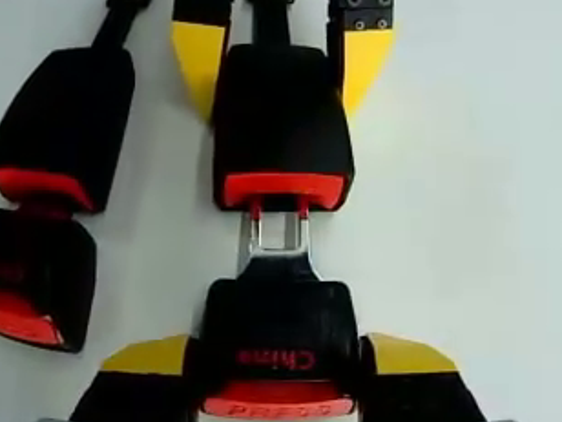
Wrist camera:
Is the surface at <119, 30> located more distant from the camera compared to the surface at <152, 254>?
Yes.
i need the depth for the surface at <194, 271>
About 149 mm.
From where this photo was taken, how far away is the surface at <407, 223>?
About 169 mm.
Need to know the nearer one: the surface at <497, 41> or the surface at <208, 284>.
It's the surface at <208, 284>.
